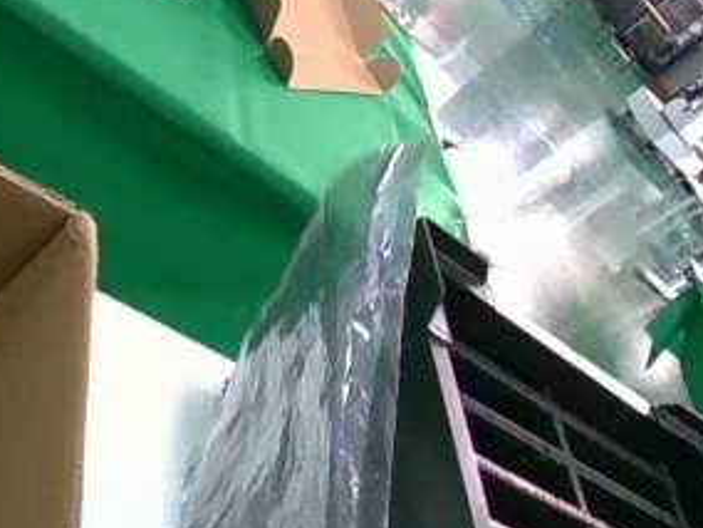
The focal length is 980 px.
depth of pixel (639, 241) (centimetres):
575.3
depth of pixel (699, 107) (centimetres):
668.4
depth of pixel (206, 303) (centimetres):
96.5
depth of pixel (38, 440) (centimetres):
25.8
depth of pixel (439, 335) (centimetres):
47.6
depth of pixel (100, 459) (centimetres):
47.6
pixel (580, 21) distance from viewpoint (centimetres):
812.6
